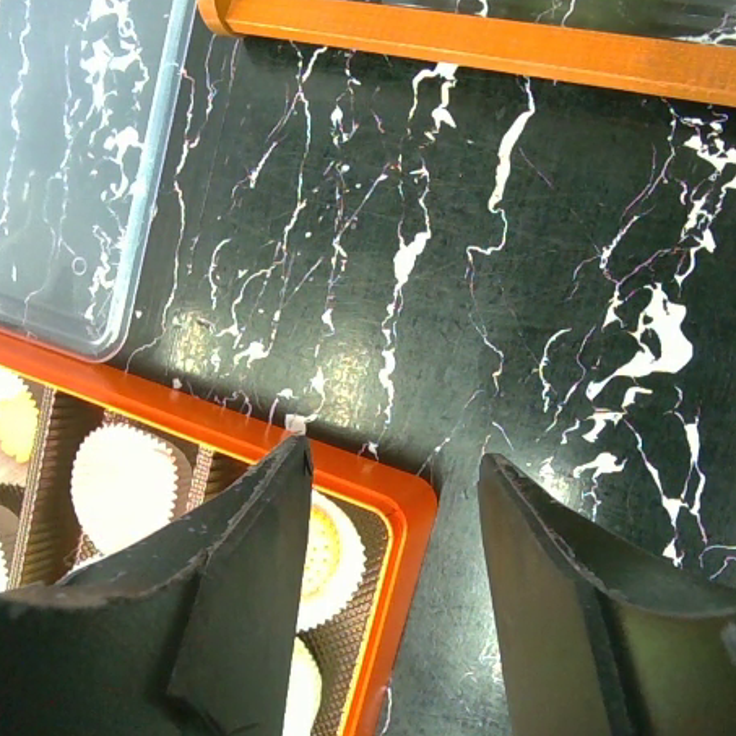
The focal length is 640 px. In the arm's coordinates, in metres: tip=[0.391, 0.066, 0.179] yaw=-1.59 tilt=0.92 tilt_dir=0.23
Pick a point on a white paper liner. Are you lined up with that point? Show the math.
White paper liner: pixel (130, 476)
Spot straight below the gripper: (502, 424)
Gap right in the picture: about -0.193 m
Gap up in the picture: about -0.028 m
Picture right, in the arm's axes = (cos(yaw), sin(yaw)) = (cos(-1.59), sin(-1.59)) = (-0.019, -1.000)
Picture up, in the arm's axes = (-sin(yaw), cos(yaw)) = (1.000, -0.019)
Move = gap right * picture right + gap up * picture up = -0.193 * (-0.019, -1.000) + (-0.028) * (1.000, -0.019) = (-0.024, 0.194) m
Target = tip + move = (0.391, 0.066) + (-0.024, 0.194) = (0.367, 0.260) m
Length of the move = sqrt((-0.024)^2 + 0.194^2) = 0.195 m
Lined up (within 0.02 m)? 0.195 >= 0.02, so no
